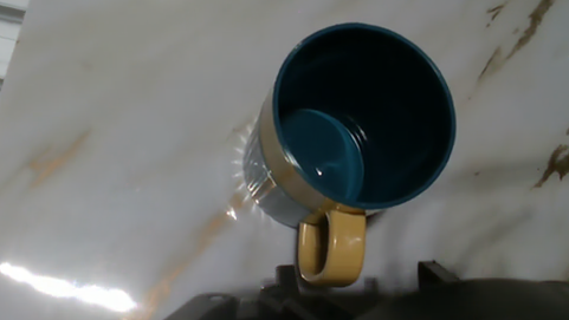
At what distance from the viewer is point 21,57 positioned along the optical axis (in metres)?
0.306

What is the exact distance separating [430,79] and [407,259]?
0.127 metres

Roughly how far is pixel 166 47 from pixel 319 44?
0.123 m

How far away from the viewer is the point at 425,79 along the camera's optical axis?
247 millimetres

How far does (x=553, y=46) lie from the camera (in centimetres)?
38.8

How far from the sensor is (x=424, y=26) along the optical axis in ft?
1.213

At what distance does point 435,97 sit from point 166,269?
0.168 m

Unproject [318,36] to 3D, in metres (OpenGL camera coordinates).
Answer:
(0.015, 0.054, -0.232)

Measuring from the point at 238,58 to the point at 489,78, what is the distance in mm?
173

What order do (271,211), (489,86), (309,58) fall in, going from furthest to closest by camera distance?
1. (489,86)
2. (271,211)
3. (309,58)

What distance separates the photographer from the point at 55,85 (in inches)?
12.04

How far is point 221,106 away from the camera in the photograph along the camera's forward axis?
1.063 feet

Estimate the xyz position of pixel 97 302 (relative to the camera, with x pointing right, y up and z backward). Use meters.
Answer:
(-0.099, -0.076, -0.283)

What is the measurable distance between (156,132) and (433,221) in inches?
7.00

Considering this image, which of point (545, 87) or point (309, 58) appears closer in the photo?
point (309, 58)

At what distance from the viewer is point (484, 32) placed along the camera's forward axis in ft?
1.242

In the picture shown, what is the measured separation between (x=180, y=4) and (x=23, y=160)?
13.3 cm

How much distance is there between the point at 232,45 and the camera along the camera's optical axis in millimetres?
335

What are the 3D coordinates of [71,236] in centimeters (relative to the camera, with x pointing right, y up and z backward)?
(-11.5, -4.2, -28.8)

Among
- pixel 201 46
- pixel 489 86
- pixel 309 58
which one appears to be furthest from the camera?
pixel 489 86

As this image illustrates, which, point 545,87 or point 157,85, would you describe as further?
point 545,87

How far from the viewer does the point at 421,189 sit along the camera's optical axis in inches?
8.80

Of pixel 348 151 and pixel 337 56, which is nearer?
pixel 337 56
